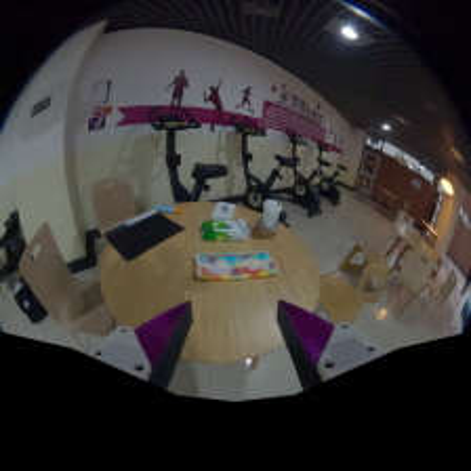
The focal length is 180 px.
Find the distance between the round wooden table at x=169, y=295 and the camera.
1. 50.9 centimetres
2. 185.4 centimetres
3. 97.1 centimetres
1
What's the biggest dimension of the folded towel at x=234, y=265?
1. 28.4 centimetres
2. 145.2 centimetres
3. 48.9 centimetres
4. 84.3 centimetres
1
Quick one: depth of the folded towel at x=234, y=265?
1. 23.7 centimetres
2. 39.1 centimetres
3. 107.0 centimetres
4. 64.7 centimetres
4
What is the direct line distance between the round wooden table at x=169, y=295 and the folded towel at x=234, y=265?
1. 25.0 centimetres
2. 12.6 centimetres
1
